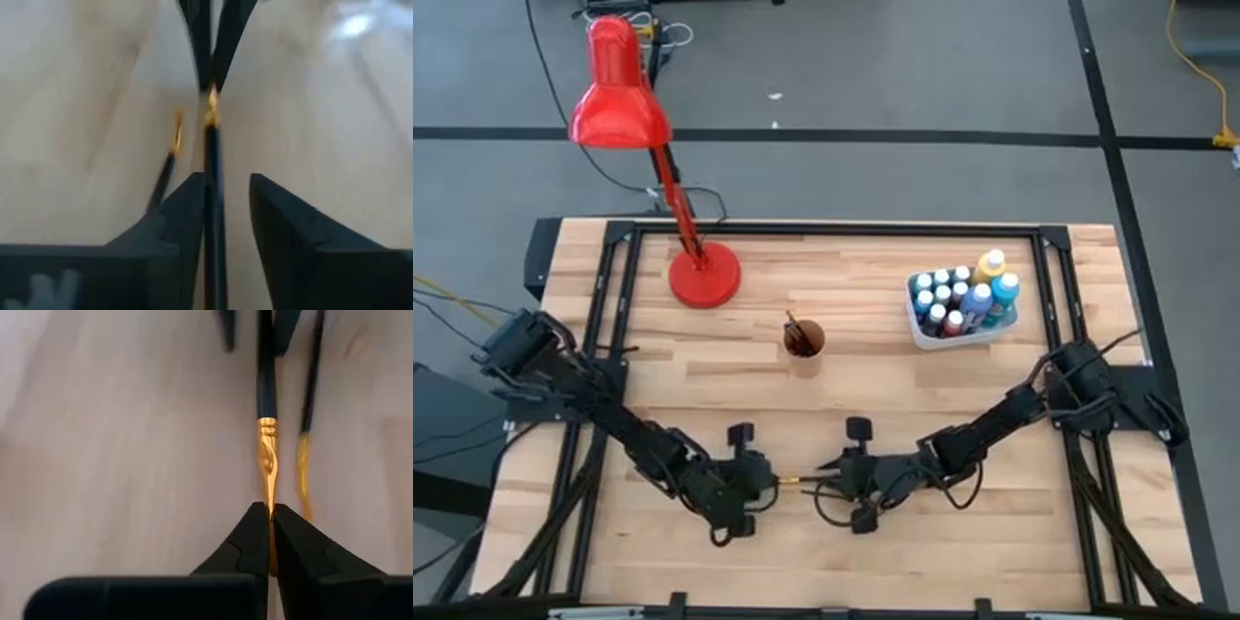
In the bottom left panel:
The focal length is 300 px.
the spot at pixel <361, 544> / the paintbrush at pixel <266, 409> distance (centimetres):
7.1
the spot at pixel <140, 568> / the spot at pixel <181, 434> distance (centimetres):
6.1
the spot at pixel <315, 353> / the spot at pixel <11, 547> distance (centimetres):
16.5
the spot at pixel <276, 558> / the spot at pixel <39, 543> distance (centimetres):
9.9
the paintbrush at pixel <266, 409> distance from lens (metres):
0.136
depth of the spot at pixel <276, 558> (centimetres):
8.8
